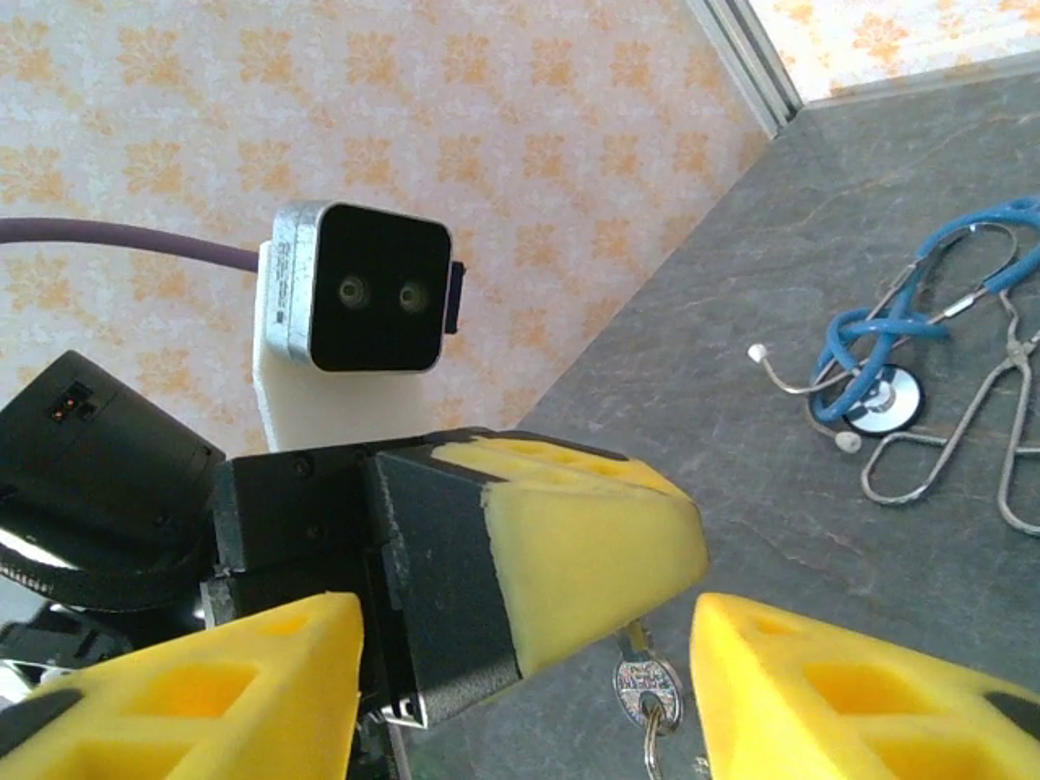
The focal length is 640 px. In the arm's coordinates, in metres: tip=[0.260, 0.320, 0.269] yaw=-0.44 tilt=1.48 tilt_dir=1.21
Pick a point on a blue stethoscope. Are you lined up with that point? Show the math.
Blue stethoscope: at (886, 350)
Going straight down, the gripper lands: below the picture
Error right in the picture ≈ 0.094 m
Error up in the picture ≈ 0.262 m
Picture right, in the arm's axes = (cos(yaw), sin(yaw)) = (cos(-0.44), sin(-0.44)) = (0.905, -0.426)
Picture up, in the arm's axes = (-sin(yaw), cos(yaw)) = (0.426, 0.905)
Move = error right × picture right + error up × picture up = 0.094 × (0.905, -0.426) + 0.262 × (0.426, 0.905) = (0.197, 0.197) m
Target = tip + move = (0.260, 0.320) + (0.197, 0.197) = (0.457, 0.517) m
Length of the move = √(0.197² + 0.197²) = 0.279 m
Lined up (within 0.02 m)? 0.279 ≥ 0.02, so no
